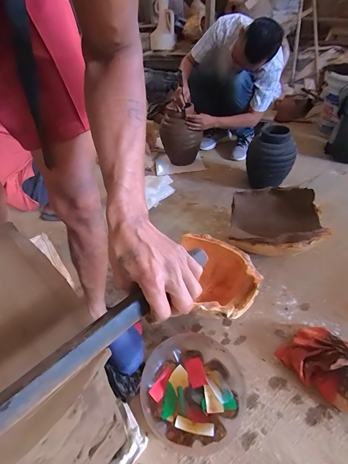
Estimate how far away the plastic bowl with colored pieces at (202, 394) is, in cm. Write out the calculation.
Edges: (193, 332), (194, 455)
Actual size ≈ 31.3 cm
Apparent size = √((194 − 193)² + (455 − 332)²) = 123 px
Focal length ≈ 250 px
Distance = focal length × actual size / apparent size = 250 × 31.3 / 123 = 63.6 cm
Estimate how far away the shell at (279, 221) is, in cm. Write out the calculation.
Edges: (229, 237), (326, 237)
Actual size ≈ 37.4 cm
Apparent size = 326 − 229 = 97 px
Distance = focal length × actual size / apparent size = 250 × 37.4 / 97 = 96.4 cm
